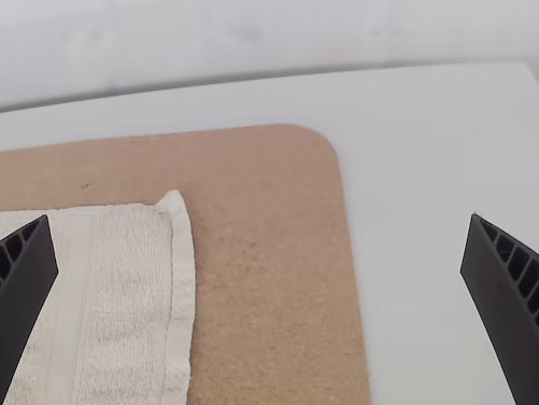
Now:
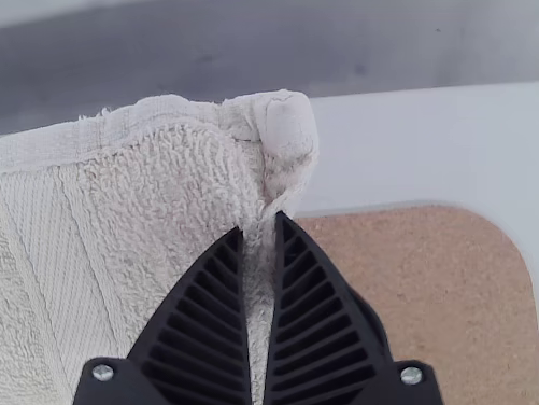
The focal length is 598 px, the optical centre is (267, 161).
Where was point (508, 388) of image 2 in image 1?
[326, 196]
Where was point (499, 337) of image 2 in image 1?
[320, 170]
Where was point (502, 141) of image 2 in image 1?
[340, 90]
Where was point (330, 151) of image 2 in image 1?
[235, 98]
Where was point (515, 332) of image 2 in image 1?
[331, 168]
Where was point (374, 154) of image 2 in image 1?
[260, 98]
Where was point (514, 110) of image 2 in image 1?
[352, 76]
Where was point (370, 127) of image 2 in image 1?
[259, 87]
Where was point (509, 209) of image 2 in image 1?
[339, 120]
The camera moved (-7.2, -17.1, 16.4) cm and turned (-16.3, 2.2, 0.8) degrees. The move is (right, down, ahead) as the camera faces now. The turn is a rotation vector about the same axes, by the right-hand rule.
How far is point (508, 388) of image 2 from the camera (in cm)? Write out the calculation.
Same point in image 1: (326, 196)
Lens distortion: too large to triangulate
Depth ≈ 19.7 cm
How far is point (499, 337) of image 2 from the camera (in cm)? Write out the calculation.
Same point in image 1: (320, 170)
Lens distortion: too large to triangulate
Depth ≈ 20.6 cm
